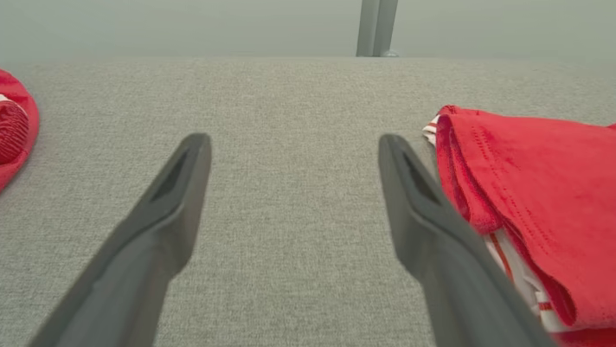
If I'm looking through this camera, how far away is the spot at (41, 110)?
34.8 centimetres
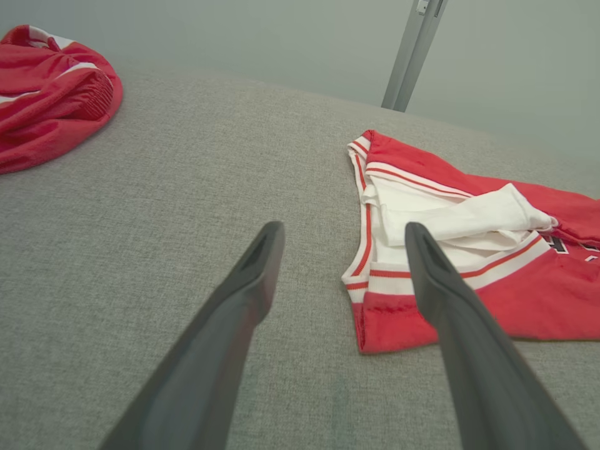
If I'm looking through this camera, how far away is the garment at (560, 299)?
19.8 centimetres
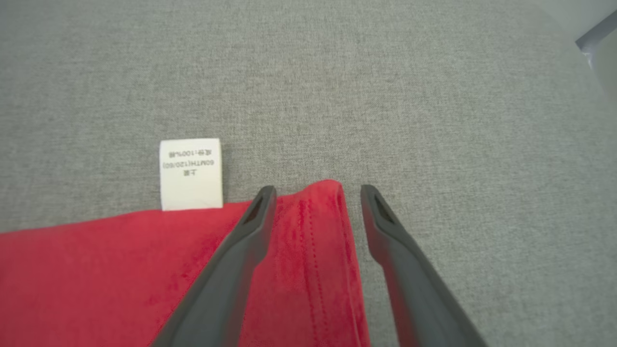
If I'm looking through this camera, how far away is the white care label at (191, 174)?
10.8 centimetres
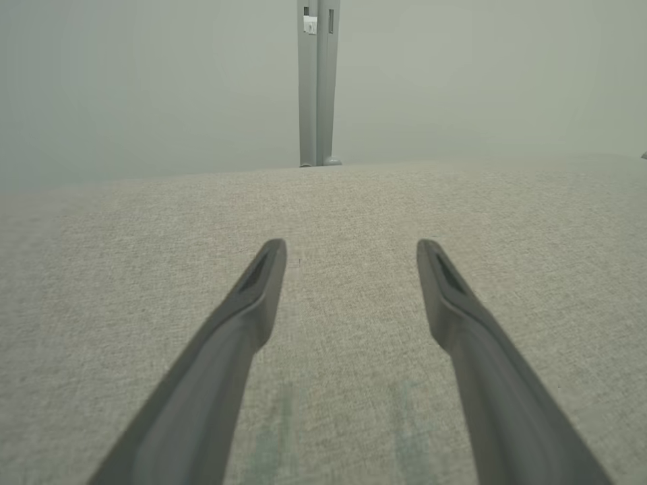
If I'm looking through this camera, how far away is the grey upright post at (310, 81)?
57.9 centimetres
